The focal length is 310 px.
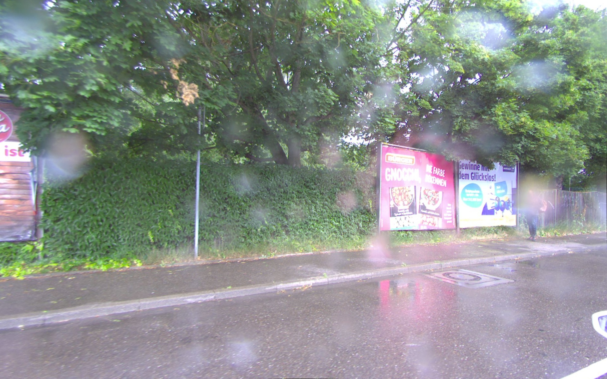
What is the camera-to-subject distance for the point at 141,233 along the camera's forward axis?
6715mm

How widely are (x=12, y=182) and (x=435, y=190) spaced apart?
11343 mm

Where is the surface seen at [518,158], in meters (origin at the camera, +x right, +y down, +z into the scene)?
(6.54, -0.99, 9.58)

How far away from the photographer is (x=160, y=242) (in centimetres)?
685

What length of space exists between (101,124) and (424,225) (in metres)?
9.65

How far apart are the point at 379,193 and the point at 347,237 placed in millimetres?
1840

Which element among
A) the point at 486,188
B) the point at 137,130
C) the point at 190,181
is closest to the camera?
the point at 190,181

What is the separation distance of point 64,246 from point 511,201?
49.4 ft

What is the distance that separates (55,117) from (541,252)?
1183cm

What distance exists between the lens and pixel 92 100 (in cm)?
405

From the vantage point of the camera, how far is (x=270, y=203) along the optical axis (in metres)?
8.09

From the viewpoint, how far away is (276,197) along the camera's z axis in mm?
8206

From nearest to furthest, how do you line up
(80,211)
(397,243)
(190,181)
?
(80,211), (190,181), (397,243)

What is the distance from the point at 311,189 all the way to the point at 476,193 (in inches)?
288

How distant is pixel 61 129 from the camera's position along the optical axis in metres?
4.38

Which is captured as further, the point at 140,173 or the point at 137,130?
the point at 137,130

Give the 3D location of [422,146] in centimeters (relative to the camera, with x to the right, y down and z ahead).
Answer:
(407, -151, 1083)

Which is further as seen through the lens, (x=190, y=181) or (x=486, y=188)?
(x=486, y=188)

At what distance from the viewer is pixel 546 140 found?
9.82 m

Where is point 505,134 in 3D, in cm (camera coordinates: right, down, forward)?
(592, -164, 926)

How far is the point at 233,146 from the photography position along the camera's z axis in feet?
24.3

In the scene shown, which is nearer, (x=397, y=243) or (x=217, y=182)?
(x=217, y=182)

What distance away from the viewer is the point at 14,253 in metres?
5.66
